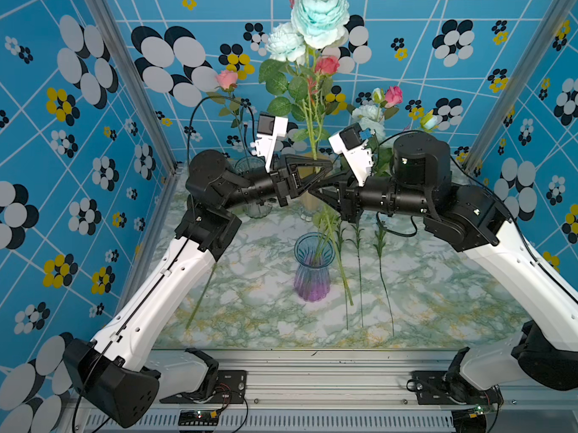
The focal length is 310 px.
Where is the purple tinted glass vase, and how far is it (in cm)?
(312, 282), 91.0 cm
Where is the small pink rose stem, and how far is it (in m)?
(393, 95), 0.788 m
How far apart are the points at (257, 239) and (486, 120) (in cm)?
89.8
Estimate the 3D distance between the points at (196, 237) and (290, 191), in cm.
16.7
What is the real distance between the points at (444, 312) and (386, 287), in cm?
16.6
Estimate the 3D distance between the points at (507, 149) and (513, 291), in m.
0.797
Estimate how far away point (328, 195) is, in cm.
55.8
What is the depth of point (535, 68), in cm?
91.4
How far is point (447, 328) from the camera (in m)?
0.842
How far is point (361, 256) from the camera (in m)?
0.976
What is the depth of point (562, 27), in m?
0.822
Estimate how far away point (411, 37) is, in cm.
90.1
